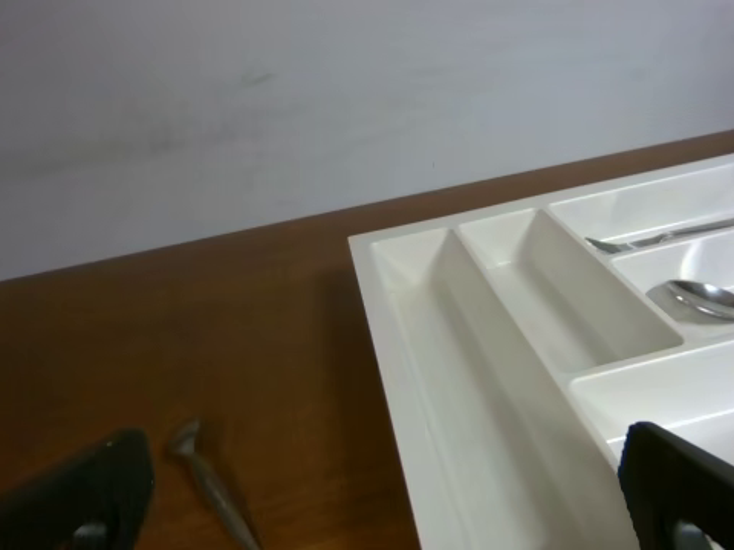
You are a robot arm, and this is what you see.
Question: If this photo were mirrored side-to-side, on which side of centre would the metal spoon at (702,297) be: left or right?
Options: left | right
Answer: left

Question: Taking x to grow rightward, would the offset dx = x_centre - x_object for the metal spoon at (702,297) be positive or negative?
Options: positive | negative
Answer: negative

